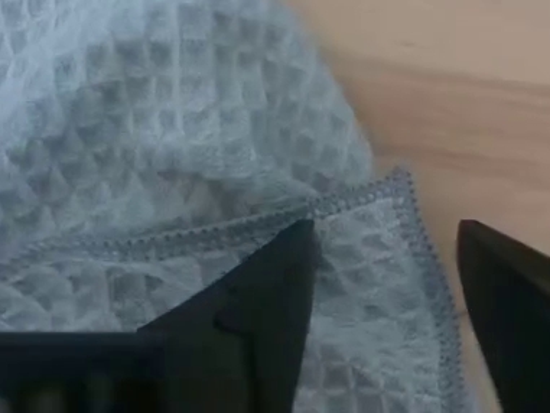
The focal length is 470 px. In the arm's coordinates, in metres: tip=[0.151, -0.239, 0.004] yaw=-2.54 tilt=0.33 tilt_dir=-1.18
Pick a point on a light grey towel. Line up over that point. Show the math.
Light grey towel: at (114, 109)
Spot straight below the gripper: (384, 232)
Offset right in the image: about -0.063 m
Offset up in the image: about 0.029 m
Image right, in the arm's axes = (cos(yaw), sin(yaw)) = (cos(-2.54), sin(-2.54)) = (-0.824, -0.566)
Image up, in the arm's axes = (-sin(yaw), cos(yaw)) = (0.566, -0.824)
Move = offset right * image right + offset up * image up = -0.063 * (-0.824, -0.566) + 0.029 * (0.566, -0.824) = (0.068, 0.012) m
Target = tip + move = (0.151, -0.239) + (0.068, 0.012) = (0.219, -0.227) m
Length of the move = sqrt(0.068^2 + 0.012^2) = 0.069 m
Lined up before the move (within 0.02 m)? 0.069 >= 0.02, so no
